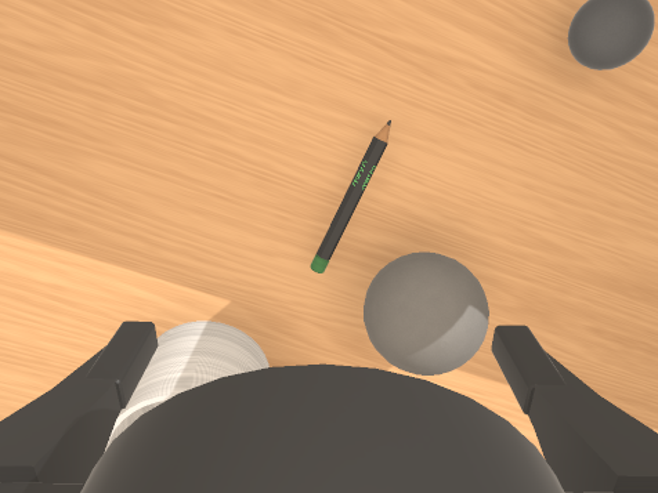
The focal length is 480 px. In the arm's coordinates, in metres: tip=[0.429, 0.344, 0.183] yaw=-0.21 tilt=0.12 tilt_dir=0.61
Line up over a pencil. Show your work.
Pencil: pixel (351, 199)
Going straight down, the gripper lands at: (300, 192)
Offset right in the image ≈ 0.031 m
Offset up in the image ≈ -0.004 m
Image right, in the arm's axes = (cos(yaw), sin(yaw)) = (cos(-0.21), sin(-0.21)) = (0.978, -0.208)
Image up, in the arm's axes = (-sin(yaw), cos(yaw)) = (0.208, 0.978)
Move = offset right × image right + offset up × image up = 0.031 × (0.978, -0.208) + (-0.004) × (0.208, 0.978) = (0.029, -0.010) m
New position = tip + move = (0.429, 0.344) + (0.029, -0.010) = (0.458, 0.334) m
Length of the move = √(0.029² + (-0.010)²) = 0.031 m
Already lined up (within 0.02 m)? 0.031 ≥ 0.02, so no
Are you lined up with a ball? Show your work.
Ball: pixel (426, 314)
Going straight down, the gripper lands at: (300, 192)
Offset right in the image ≈ 0.064 m
Offset up in the image ≈ -0.052 m
Image right, in the arm's axes = (cos(yaw), sin(yaw)) = (cos(-0.21), sin(-0.21)) = (0.978, -0.208)
Image up, in the arm's axes = (-sin(yaw), cos(yaw)) = (0.208, 0.978)
Move = offset right × image right + offset up × image up = 0.064 × (0.978, -0.208) + (-0.052) × (0.208, 0.978) = (0.052, -0.064) m
New position = tip + move = (0.429, 0.344) + (0.052, -0.064) = (0.481, 0.280) m
Length of the move = √(0.052² + (-0.064)²) = 0.082 m
Lined up (within 0.02 m)? 0.082 ≥ 0.02, so no
